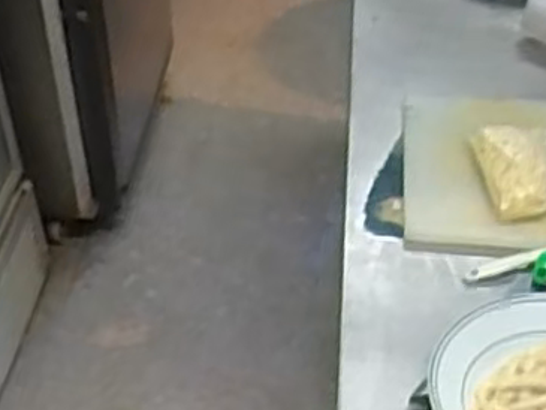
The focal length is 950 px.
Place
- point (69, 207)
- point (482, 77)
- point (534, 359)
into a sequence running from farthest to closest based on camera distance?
point (69, 207) → point (482, 77) → point (534, 359)

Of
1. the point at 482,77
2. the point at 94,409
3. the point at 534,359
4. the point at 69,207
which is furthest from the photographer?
the point at 69,207

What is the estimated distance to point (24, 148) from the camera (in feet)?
6.49

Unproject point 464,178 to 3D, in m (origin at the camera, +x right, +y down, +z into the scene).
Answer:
(0.208, -0.028, 1.026)

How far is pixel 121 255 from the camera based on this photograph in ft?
7.08

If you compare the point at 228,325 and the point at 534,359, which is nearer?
the point at 534,359

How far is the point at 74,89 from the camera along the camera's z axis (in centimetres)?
198.7

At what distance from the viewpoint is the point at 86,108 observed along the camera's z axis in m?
2.02

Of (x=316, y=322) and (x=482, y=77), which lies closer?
(x=482, y=77)

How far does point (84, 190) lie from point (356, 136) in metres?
1.12

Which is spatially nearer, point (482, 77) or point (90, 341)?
point (482, 77)

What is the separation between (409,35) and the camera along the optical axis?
1286mm

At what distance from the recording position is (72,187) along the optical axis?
2.04 meters

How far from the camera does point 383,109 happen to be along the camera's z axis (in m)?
1.12

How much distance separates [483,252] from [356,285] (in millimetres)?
131

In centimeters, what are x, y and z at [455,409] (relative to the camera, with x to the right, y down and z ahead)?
(15.1, 16.9, 77.3)

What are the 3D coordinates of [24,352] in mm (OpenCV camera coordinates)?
(-508, 302, 1932)

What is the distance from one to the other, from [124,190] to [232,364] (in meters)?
0.56

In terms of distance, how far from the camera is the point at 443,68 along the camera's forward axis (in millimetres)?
1247

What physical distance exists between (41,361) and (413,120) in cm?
112.3

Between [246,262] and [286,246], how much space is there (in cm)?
10.1

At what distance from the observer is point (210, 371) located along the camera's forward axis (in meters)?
1.89

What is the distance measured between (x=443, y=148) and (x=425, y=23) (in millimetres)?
301
